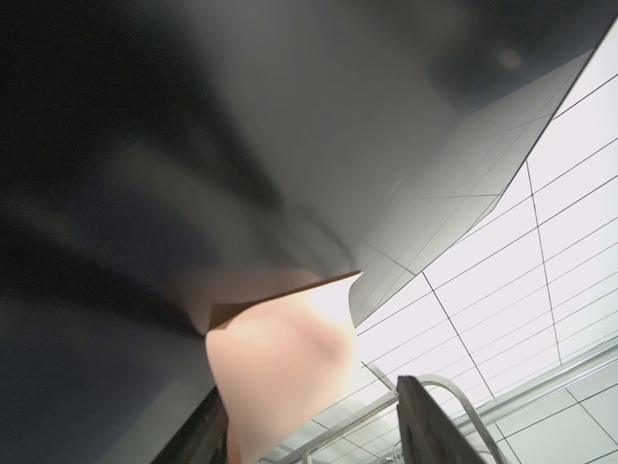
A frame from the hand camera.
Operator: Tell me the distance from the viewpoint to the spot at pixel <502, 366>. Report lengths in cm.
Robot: 56.0 cm
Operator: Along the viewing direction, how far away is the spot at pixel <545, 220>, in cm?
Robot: 37.2 cm
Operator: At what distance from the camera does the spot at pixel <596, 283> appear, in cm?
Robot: 47.3 cm
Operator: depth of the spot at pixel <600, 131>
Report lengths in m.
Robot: 0.315 m
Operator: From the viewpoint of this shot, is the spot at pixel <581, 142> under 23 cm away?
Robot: No
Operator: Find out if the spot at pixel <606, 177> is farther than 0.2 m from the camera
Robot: Yes
